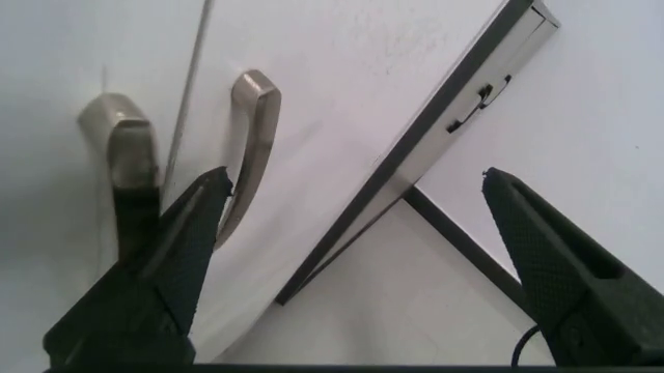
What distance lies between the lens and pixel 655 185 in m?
0.828

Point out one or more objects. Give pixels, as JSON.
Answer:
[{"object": "handle", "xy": [254, 135]}]
